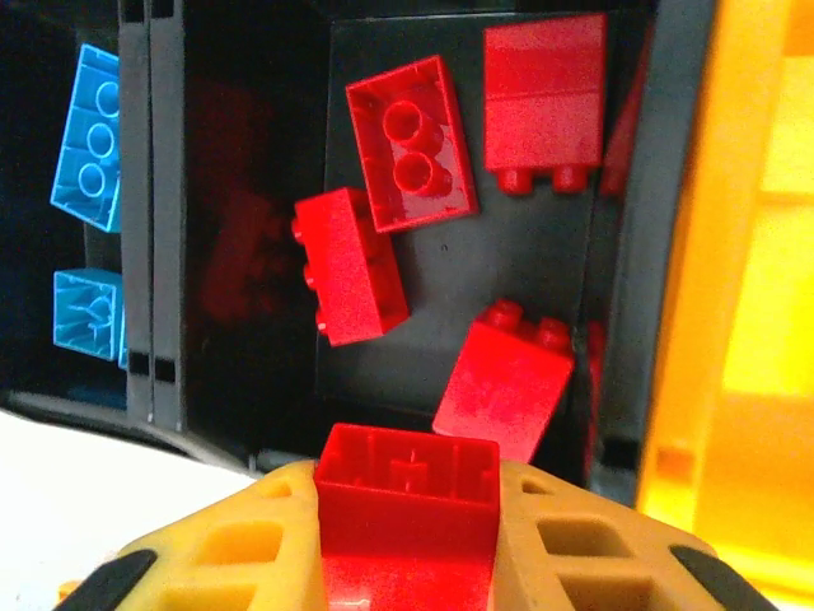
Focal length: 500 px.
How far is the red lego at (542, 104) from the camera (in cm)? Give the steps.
True size: about 3.1 cm
Opposite edges: (485, 104), (603, 104)
Apparent size = 603 - 485 = 118 px
Depth = focal length * true size / apparent size = 500 * 3.1 / 118 = 13.1 cm
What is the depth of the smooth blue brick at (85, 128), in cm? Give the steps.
True size: about 6.6 cm
Opposite edges: (85, 45), (85, 222)
Apparent size = 222 - 45 = 177 px
Depth = focal length * true size / apparent size = 500 * 6.6 / 177 = 18.6 cm
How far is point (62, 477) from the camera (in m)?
0.264
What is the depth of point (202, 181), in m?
0.129
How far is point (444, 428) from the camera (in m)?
0.157
